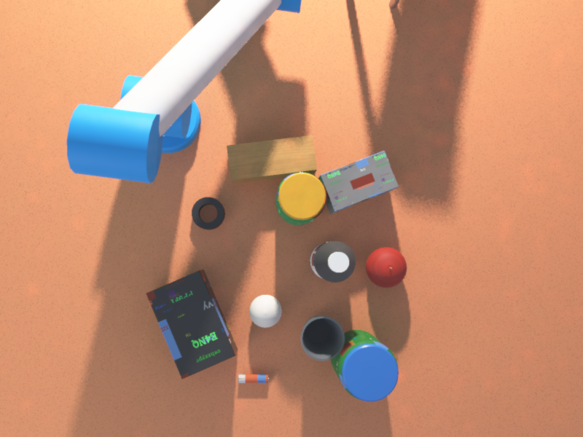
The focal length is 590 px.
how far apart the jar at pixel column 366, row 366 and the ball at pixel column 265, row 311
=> Roughly 19.2 centimeters.
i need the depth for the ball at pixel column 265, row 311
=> Roughly 96.5 centimeters.
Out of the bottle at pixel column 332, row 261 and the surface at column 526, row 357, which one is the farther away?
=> The surface at column 526, row 357.
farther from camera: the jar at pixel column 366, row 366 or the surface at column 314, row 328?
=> The surface at column 314, row 328.
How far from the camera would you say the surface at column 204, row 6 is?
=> Roughly 104.6 centimeters.
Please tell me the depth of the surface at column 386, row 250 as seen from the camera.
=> Roughly 98.1 centimeters.
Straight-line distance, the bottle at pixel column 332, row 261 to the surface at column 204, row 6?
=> Roughly 52.1 centimeters.
